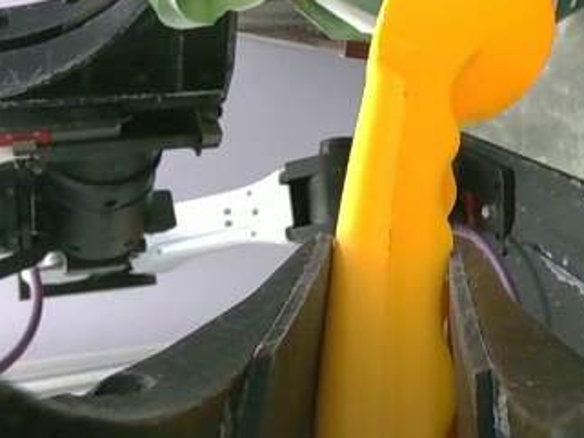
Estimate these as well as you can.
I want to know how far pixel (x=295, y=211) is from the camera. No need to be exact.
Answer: around 59 centimeters
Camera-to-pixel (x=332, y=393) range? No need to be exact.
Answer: around 11 centimeters
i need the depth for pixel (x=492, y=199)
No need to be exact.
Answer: around 55 centimeters
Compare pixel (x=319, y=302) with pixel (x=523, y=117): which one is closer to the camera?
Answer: pixel (x=319, y=302)
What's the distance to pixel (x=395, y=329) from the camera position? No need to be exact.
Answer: around 12 centimeters
